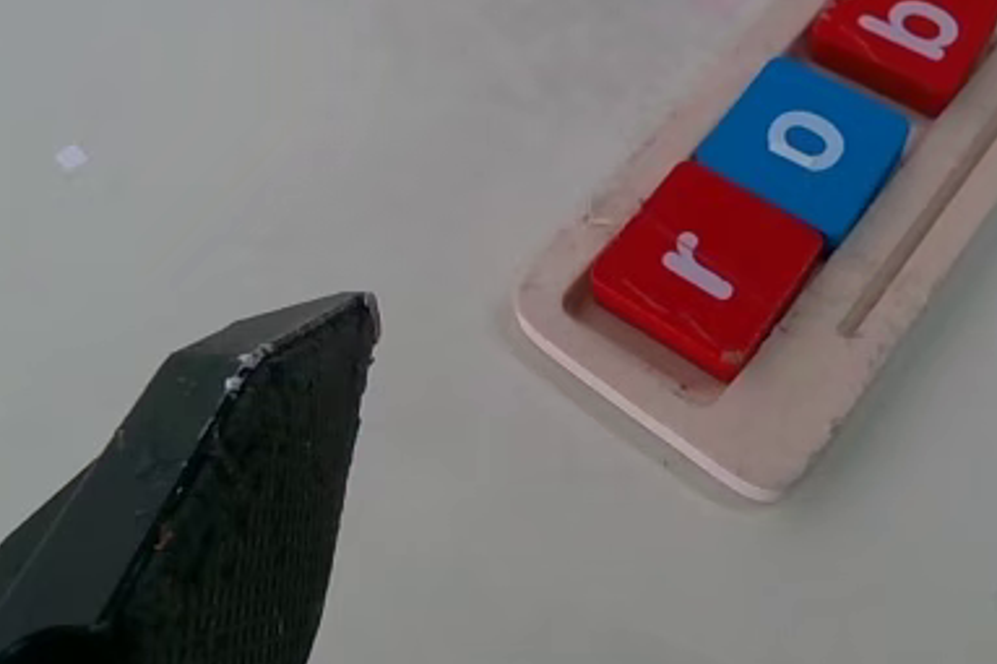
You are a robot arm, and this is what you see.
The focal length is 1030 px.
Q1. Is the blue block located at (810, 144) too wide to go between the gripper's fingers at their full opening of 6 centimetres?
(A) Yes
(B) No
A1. (B) No

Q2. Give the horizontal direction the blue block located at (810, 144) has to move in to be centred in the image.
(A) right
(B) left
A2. (B) left

